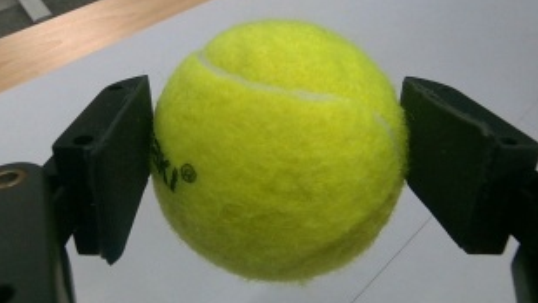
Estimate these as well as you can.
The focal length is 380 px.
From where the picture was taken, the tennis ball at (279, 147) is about 7 centimeters away.
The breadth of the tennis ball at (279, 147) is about 5 centimeters.
